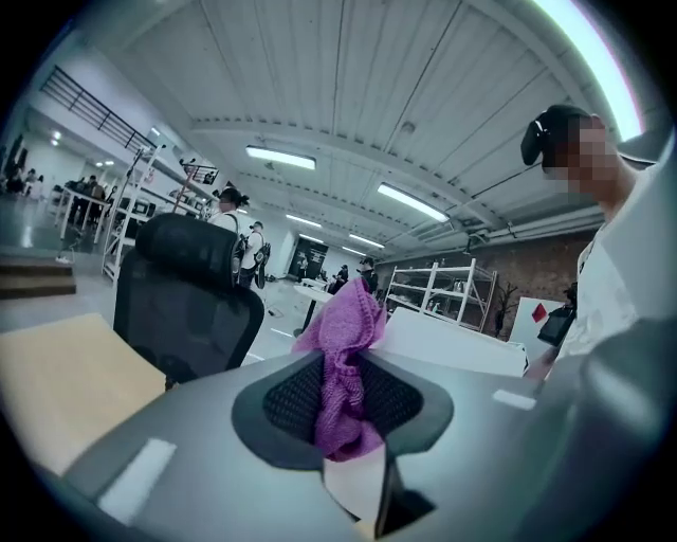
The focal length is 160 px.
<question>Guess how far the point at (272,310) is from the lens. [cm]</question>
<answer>The point at (272,310) sits about 304.8 centimetres away.</answer>
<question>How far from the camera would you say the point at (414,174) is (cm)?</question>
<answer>Looks like 182.3 centimetres.</answer>
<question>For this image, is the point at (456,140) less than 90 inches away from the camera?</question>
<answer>Yes.</answer>
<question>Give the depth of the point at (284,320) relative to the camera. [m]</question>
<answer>I'd estimate 2.828 metres.</answer>
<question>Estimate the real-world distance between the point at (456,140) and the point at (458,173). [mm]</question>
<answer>Estimated: 534 millimetres.</answer>
